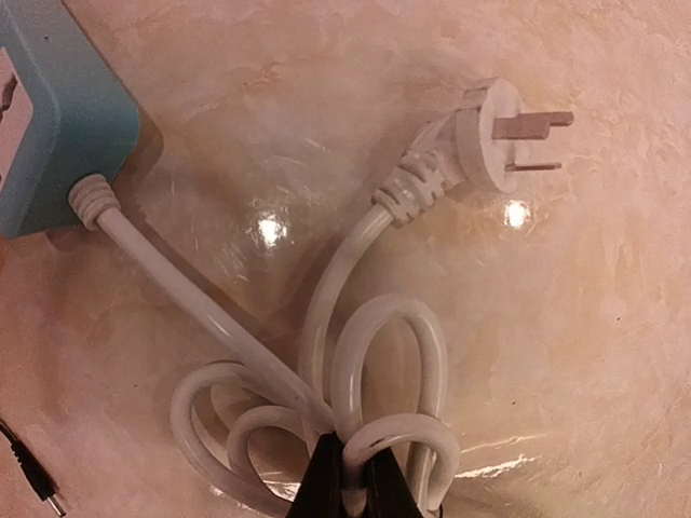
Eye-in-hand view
How long would a straight line from the spot at pixel <640, 32> to the spot at pixel <525, 459> be in cm? Number only.
22.8
am i right that the spot at pixel <317, 23> is further from camera than the spot at pixel <77, 152>
yes
depth from camera for the spot at pixel <640, 32>
[cm] Number only.
14.1
What's the distance to the spot at pixel <398, 201> from the camera position in cm? Number only.
11.1
Given 30cm, is the spot at pixel <525, 459> nearer the camera than that?
yes
Find the distance between the spot at pixel <312, 278> and the camera. [cm] Number only.
11.9
